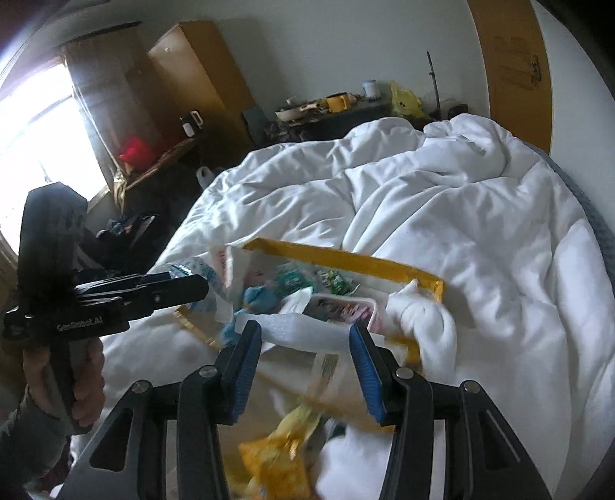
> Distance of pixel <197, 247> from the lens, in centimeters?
50.1 centimeters
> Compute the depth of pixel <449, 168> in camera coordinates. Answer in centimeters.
38.5 centimeters
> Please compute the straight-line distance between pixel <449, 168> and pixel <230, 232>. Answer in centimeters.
49.1 centimeters
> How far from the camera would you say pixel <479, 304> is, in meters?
0.220 meters
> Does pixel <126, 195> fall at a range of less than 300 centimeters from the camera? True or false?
True
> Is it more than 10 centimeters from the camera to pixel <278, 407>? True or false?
True
